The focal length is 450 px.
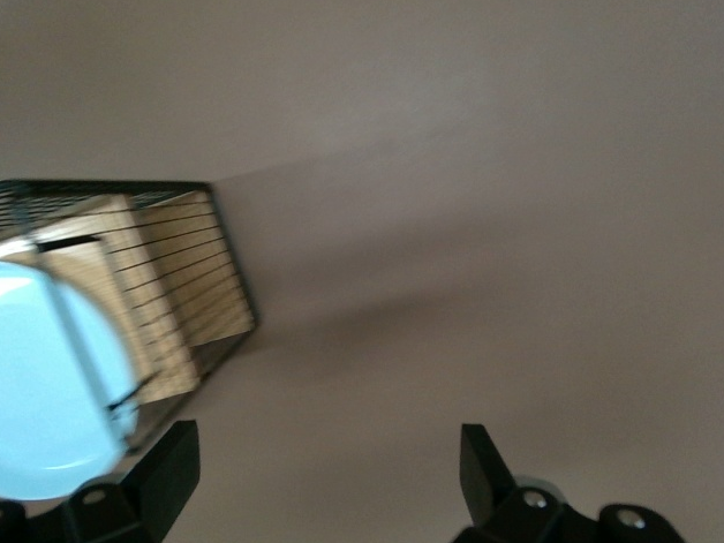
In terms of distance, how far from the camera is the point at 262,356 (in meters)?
0.495

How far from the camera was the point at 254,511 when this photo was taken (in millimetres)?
536

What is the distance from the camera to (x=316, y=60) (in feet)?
1.409

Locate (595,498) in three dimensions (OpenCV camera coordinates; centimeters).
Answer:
(26.5, 25.8, 49.9)

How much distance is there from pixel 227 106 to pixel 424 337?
0.311 m

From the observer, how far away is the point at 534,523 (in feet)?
0.314

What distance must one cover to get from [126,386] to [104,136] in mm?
274

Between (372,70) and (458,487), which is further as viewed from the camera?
(458,487)

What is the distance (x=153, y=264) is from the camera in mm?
330

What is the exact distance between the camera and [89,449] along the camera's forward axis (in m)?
0.338

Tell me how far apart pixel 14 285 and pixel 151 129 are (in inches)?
8.26

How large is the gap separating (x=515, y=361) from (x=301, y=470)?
10.86 inches

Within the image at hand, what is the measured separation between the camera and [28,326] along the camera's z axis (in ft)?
1.055

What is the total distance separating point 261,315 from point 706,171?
1.536ft

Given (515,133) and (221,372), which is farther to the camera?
(221,372)

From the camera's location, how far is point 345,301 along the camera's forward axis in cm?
47.6

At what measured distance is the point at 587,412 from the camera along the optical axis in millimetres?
480

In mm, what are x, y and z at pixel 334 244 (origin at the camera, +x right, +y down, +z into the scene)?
(-28, -28, 464)

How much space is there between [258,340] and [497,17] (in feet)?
1.317

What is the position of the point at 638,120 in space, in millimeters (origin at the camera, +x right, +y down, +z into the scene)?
(263, -144, 420)
